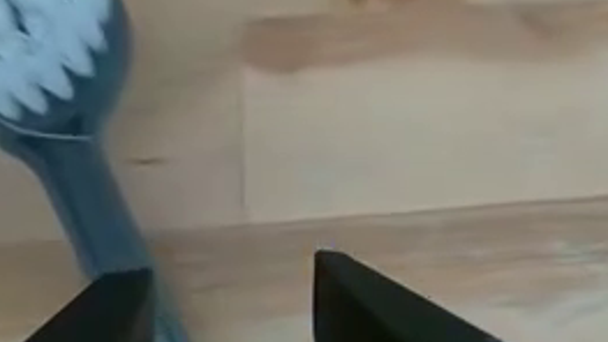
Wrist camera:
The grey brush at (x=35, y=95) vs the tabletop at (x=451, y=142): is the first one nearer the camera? Yes
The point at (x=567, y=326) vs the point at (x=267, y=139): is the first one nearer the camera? No
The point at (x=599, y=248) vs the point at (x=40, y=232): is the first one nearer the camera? No
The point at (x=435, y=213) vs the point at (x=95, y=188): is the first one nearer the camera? No
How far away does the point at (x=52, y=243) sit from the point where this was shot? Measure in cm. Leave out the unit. 16.5
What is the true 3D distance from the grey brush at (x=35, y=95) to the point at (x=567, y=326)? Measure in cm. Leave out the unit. 15.2
